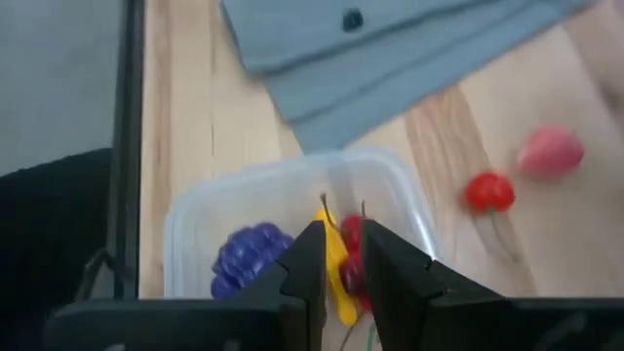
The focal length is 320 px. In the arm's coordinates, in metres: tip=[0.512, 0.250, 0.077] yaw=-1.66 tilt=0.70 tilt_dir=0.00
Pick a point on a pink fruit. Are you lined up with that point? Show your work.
Pink fruit: pixel (551, 151)
Spot straight below the gripper: (342, 251)
Offset right in the picture ≈ 0.120 m
Offset up in the picture ≈ 0.055 m
Picture right, in the arm's axes = (cos(yaw), sin(yaw)) = (cos(-1.66), sin(-1.66)) = (-0.089, -0.996)
Picture up, in the arm's axes = (-sin(yaw), cos(yaw)) = (0.996, -0.089)
Move = offset right × picture right + offset up × picture up = 0.120 × (-0.089, -0.996) + 0.055 × (0.996, -0.089) = (0.044, -0.124) m
New position = tip + move = (0.512, 0.250) + (0.044, -0.124) = (0.556, 0.126) m
Distance to move = √(0.044² + (-0.124)²) = 0.132 m
Lined up (within 0.02 m)? 0.132 ≥ 0.02, so no
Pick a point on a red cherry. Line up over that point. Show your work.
Red cherry: pixel (489, 191)
Spot straight below the gripper: (342, 251)
Offset right in the picture ≈ 0.084 m
Offset up in the picture ≈ 0.034 m
Picture right, in the arm's axes = (cos(yaw), sin(yaw)) = (cos(-1.66), sin(-1.66)) = (-0.089, -0.996)
Picture up, in the arm's axes = (-sin(yaw), cos(yaw)) = (0.996, -0.089)
Move = offset right × picture right + offset up × picture up = 0.084 × (-0.089, -0.996) + 0.034 × (0.996, -0.089) = (0.026, -0.087) m
New position = tip + move = (0.512, 0.250) + (0.026, -0.087) = (0.538, 0.163) m
Distance to move = √(0.026² + (-0.087)²) = 0.091 m
Already lined up (within 0.02 m)? 0.091 ≥ 0.02, so no
